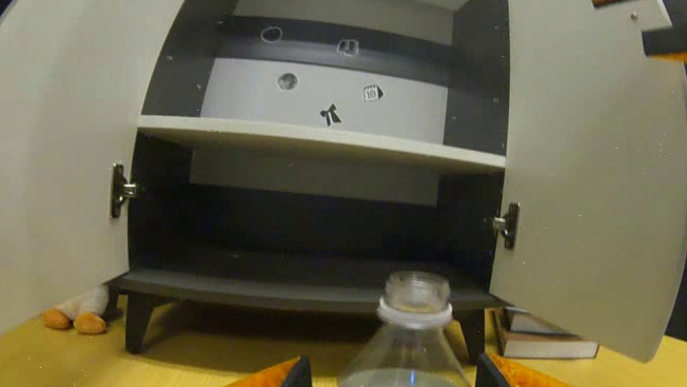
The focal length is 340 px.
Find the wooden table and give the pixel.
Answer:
(40, 376)

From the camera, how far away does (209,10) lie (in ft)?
1.445

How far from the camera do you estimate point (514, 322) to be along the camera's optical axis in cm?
40.5

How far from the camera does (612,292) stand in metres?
0.197

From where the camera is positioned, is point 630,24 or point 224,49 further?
point 224,49

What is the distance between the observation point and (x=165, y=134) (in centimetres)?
36.9

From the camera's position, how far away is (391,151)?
377mm

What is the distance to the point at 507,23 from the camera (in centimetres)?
40.0

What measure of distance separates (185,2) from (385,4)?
1.377 ft

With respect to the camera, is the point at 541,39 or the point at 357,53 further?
the point at 357,53

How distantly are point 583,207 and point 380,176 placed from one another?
38.6 centimetres

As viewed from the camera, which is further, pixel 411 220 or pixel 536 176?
pixel 411 220

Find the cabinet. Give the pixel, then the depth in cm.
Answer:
(347, 94), 60.6 cm

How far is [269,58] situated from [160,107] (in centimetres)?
26.8

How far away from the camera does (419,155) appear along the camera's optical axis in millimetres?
377

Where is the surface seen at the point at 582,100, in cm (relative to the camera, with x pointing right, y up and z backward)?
(22.0, 10.7, -25.5)

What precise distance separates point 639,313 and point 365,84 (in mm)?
581

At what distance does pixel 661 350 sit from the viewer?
0.322 metres

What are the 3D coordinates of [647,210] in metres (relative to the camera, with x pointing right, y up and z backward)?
(0.220, -0.010, -0.176)
